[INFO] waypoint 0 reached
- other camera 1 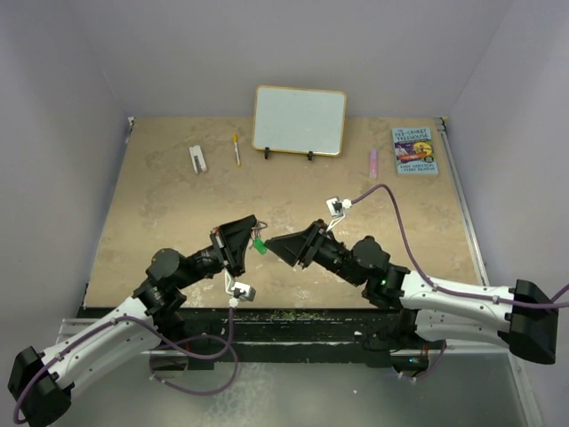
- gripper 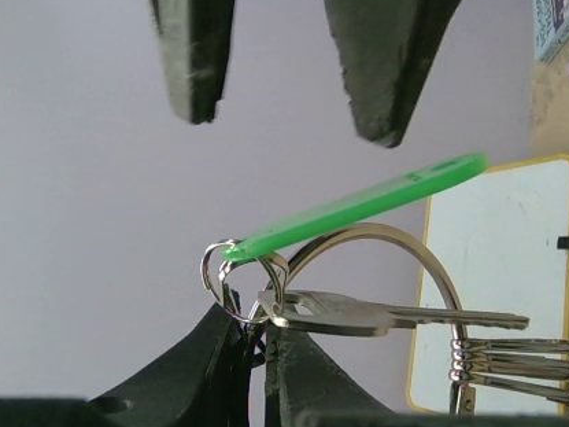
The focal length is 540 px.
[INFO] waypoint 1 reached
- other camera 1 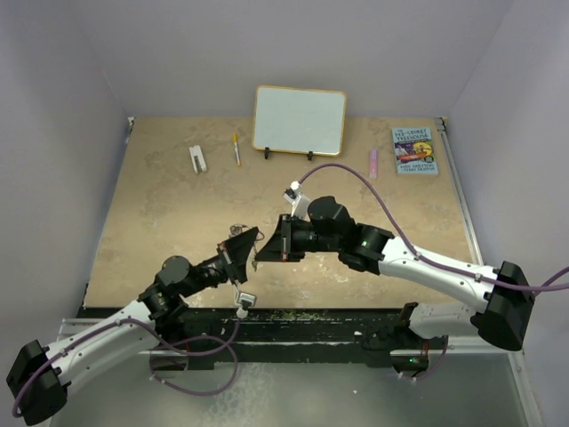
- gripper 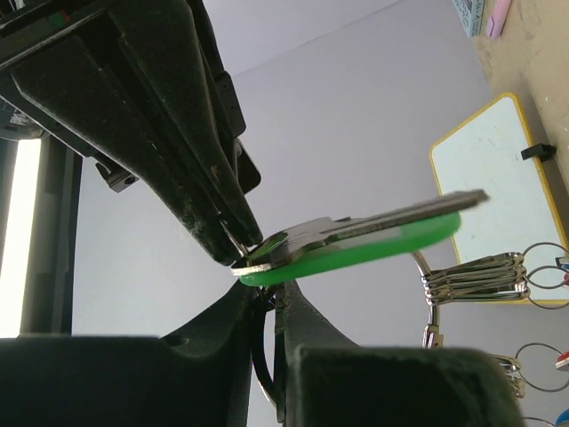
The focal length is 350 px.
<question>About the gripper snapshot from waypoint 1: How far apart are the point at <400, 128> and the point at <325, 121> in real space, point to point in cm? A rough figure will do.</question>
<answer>17 centimeters.</answer>
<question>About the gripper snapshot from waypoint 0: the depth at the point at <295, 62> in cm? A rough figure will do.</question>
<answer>82 centimeters.</answer>
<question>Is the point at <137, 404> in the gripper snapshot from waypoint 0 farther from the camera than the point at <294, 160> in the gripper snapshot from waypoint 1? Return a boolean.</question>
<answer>False</answer>
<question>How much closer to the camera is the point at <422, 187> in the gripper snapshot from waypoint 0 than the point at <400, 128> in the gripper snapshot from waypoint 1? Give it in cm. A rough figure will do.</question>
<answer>65 centimeters.</answer>
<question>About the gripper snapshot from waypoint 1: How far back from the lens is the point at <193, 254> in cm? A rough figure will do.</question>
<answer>89 centimeters.</answer>
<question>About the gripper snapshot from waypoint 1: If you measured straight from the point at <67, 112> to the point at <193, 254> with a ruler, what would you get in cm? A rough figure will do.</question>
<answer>83 centimeters.</answer>
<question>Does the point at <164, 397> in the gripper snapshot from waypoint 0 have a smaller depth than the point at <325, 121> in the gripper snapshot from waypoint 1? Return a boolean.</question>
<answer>True</answer>
